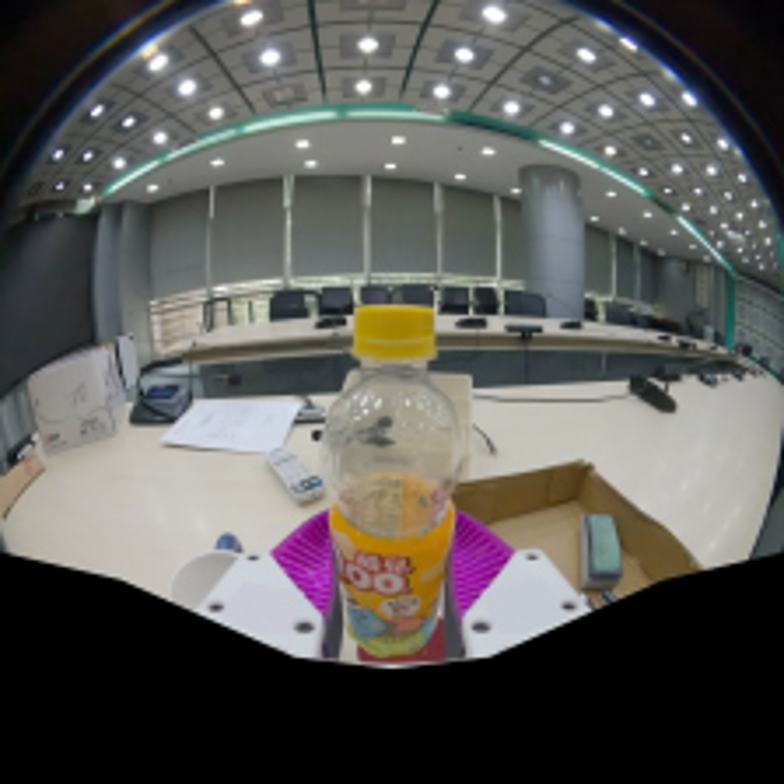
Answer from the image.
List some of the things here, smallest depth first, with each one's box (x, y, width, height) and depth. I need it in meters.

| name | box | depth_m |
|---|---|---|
| white cup | [172, 550, 66, 59] | 0.188 |
| green eraser | [581, 514, 42, 74] | 0.243 |
| cardboard box | [455, 462, 245, 136] | 0.360 |
| white remote control | [266, 448, 60, 56] | 0.394 |
| white paper sheet | [161, 399, 140, 53] | 0.589 |
| black office chair | [606, 301, 28, 25] | 3.003 |
| black office chair | [504, 290, 42, 28] | 3.218 |
| black office chair | [270, 290, 38, 32] | 4.239 |
| black office chair | [203, 298, 31, 34] | 4.560 |
| black office chair | [318, 287, 36, 28] | 4.740 |
| black office chair | [360, 284, 32, 20] | 4.873 |
| black office chair | [399, 284, 35, 24] | 5.055 |
| black office chair | [441, 287, 28, 28] | 5.277 |
| black office chair | [472, 287, 25, 28] | 5.541 |

